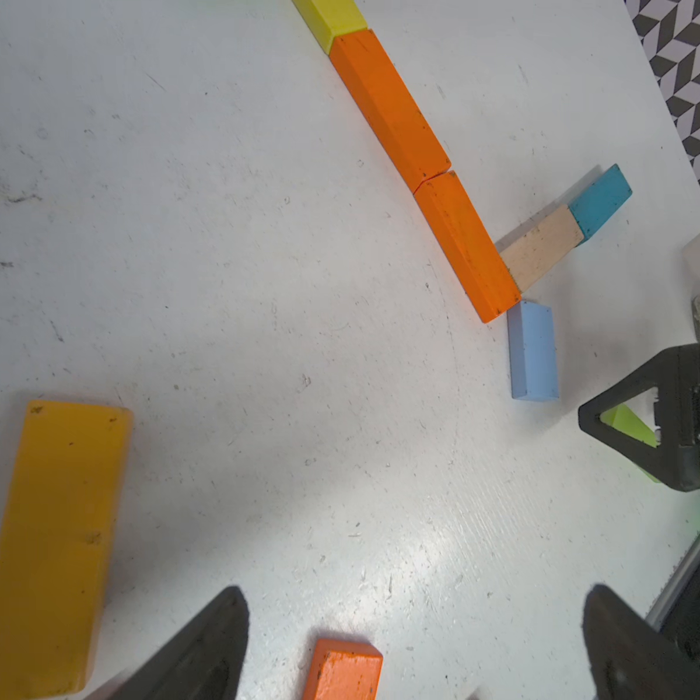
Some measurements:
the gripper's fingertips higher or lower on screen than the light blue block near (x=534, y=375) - lower
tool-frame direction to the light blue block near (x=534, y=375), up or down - down
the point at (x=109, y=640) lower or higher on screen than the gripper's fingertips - lower
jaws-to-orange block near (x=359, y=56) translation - left 20mm / up 139mm / forward 221mm
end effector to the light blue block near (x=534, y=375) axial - 166mm
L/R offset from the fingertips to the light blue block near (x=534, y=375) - right 92mm
